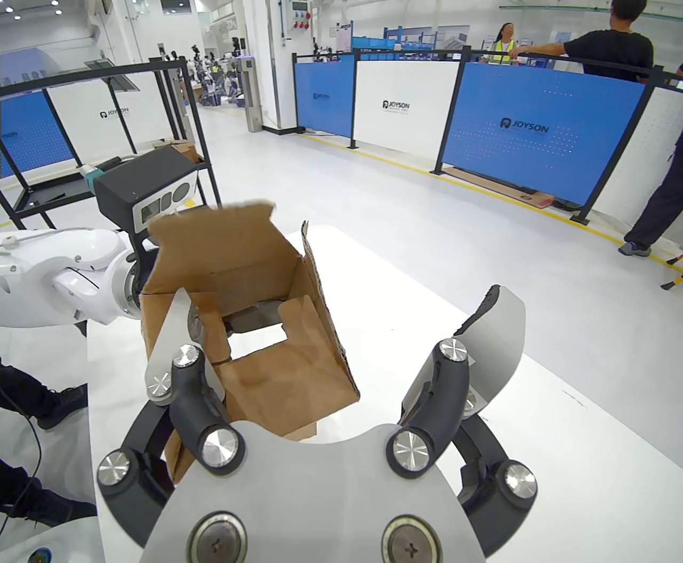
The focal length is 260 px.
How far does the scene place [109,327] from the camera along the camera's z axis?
469 mm

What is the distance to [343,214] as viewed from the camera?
214.4cm

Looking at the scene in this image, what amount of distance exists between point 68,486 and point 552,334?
6.729ft

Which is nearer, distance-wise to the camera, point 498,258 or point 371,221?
point 498,258

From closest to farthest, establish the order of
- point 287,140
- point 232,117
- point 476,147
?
point 476,147
point 287,140
point 232,117

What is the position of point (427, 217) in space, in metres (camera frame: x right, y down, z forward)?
(0.870, -0.508, 2.063)

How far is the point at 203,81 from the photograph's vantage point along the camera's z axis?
439.1cm

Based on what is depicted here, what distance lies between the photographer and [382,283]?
0.531 m

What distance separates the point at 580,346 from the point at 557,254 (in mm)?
822

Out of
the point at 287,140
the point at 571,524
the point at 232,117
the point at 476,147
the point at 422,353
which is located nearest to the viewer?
the point at 571,524

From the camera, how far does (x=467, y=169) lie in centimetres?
258.9

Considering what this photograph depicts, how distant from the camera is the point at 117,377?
1.302 ft

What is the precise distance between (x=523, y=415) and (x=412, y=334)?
186mm

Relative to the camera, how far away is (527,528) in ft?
0.799

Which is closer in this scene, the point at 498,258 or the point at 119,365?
the point at 119,365

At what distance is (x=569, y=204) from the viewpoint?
2085 mm

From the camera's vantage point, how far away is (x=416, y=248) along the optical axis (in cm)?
175.3

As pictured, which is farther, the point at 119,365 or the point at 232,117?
the point at 232,117

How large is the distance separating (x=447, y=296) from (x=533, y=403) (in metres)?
1.140

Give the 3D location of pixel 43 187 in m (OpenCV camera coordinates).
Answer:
(-1.213, -0.415, 1.090)

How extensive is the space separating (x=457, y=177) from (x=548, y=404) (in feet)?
9.621

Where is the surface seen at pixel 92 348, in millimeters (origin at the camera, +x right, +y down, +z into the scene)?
(-384, 115, 434)

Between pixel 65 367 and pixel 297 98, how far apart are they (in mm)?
4140
